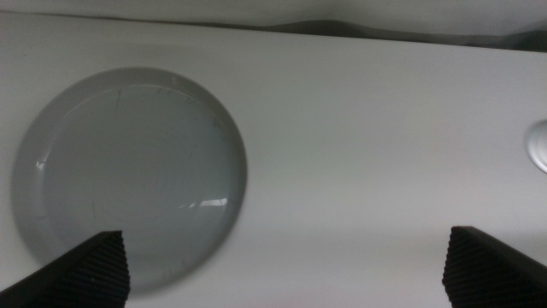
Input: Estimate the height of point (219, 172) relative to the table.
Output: 0.0 cm.
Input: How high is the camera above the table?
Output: 32.7 cm.
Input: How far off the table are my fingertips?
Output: 20.5 cm.
